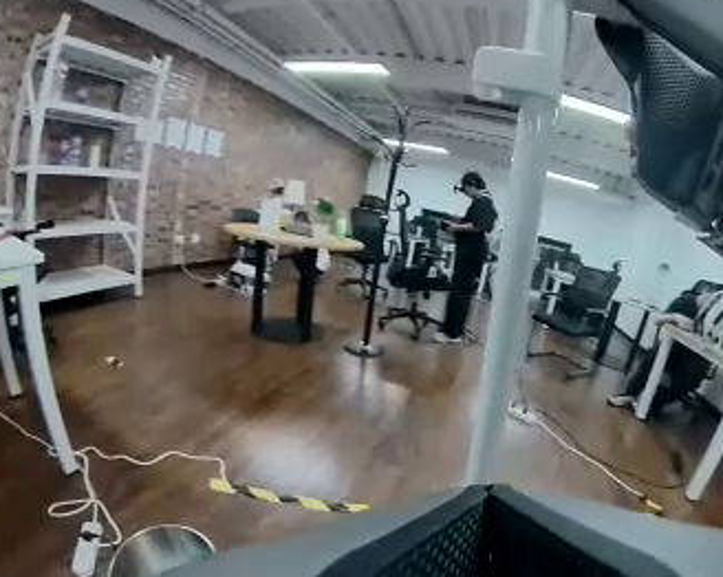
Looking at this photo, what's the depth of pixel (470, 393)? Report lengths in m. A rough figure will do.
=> Somewhere near 2.01 metres.
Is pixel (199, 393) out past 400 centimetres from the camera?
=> No
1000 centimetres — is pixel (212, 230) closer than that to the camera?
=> Yes
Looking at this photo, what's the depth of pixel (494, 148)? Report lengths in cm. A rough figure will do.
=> Its depth is about 486 centimetres.
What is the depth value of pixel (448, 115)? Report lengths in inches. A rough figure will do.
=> Pixel (448, 115) sits about 182 inches away.
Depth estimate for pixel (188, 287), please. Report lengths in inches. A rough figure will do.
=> Maybe 140 inches.
